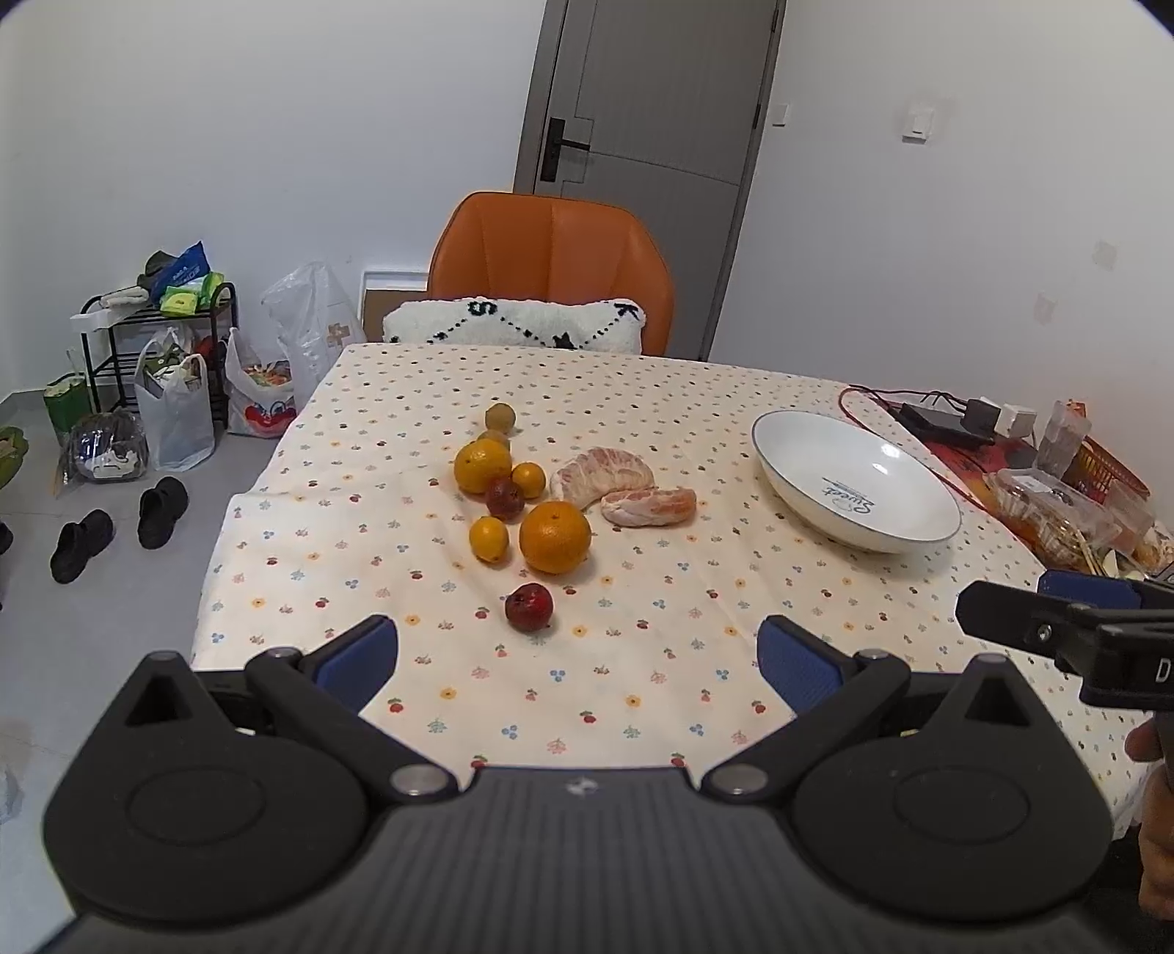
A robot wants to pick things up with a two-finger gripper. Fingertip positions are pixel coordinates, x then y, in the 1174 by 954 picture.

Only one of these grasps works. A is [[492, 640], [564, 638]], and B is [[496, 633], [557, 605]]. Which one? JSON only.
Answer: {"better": "B", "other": "slips"}

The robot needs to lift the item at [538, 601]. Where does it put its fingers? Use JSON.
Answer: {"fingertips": [[486, 610], [568, 622]]}

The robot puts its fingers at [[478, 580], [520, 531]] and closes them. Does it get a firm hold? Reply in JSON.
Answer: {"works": false, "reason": "blocked"}

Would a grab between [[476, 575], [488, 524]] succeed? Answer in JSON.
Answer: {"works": true}

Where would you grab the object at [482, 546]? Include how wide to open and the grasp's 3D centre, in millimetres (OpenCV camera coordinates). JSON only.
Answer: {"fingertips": [[447, 573], [514, 522]], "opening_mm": 65, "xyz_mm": [-59, 34, 326]}

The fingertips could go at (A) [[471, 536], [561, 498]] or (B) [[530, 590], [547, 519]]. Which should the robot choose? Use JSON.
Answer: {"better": "B", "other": "misses"}

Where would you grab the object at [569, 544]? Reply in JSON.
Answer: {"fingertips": [[501, 546], [604, 564]]}

